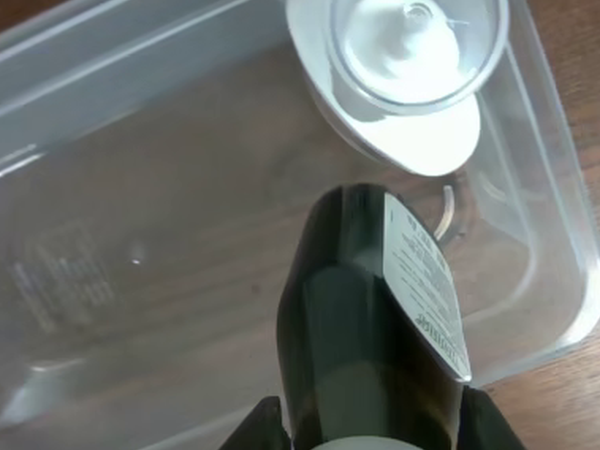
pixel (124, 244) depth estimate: 24.9 cm.
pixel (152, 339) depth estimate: 25.7 cm.
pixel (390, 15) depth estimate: 13.0 cm.
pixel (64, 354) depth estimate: 26.3 cm.
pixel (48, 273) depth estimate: 25.5 cm.
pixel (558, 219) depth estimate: 22.7 cm.
